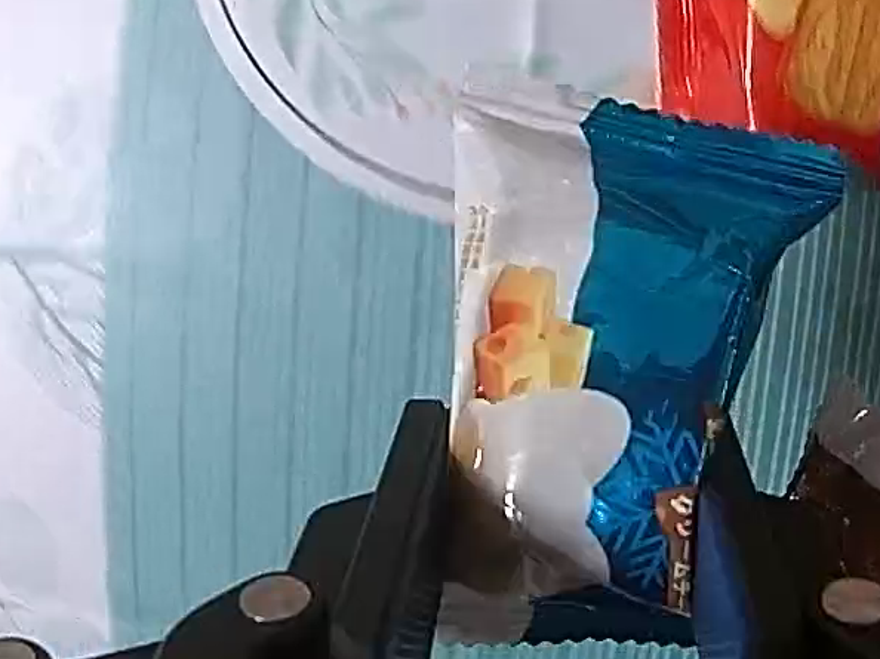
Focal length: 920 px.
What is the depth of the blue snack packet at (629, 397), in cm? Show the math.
Real span ≈ 5.6 cm
Opposite edges: (614, 591), (653, 114)
Apparent span = √((653 - 614)² + (591 - 114)²) = 479 px
Distance = focal length × real span / apparent span = 920 × 5.6 / 479 = 10.8 cm
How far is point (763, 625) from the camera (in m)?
0.072
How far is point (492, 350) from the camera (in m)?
0.104
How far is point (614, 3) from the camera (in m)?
0.244
